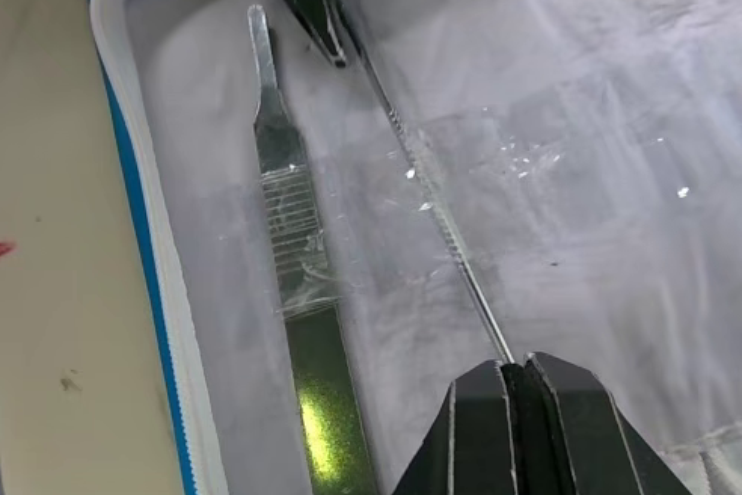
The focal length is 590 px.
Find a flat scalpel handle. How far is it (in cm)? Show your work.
Position in the image: (311, 359)
Edge pixels: (282, 310), (337, 301)
Size in pixels = √((337 - 282)² + (310 - 301)²) = 56 px
Real size ≈ 1.1 cm
Distance from the camera = focal length × real size / size in pixels = 590 × 1.1 / 56 = 11.6 cm
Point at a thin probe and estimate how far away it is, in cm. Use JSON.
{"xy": [480, 301], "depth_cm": 11.3}
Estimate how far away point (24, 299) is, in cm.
12.3
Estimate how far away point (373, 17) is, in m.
0.132
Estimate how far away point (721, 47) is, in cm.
12.7
